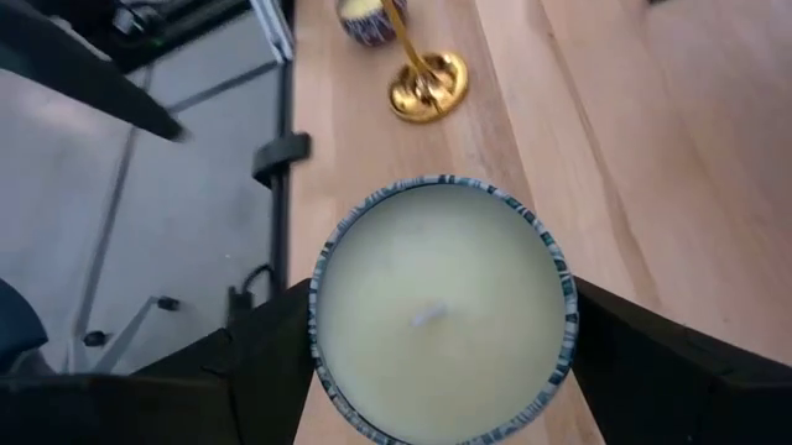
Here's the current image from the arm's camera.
Along the camera's viewing axis, the blue-patterned tin @ (441, 303) is 94 mm out.
